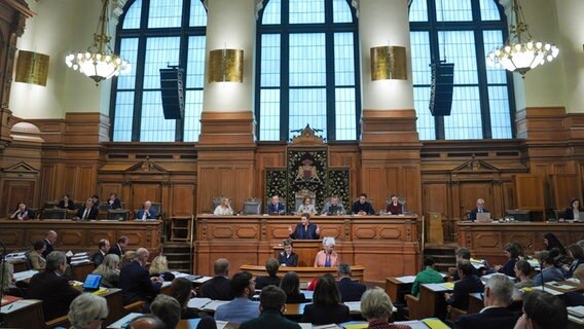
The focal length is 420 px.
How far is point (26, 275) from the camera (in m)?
5.42
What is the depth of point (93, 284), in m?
4.34
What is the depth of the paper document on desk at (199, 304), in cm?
433.2
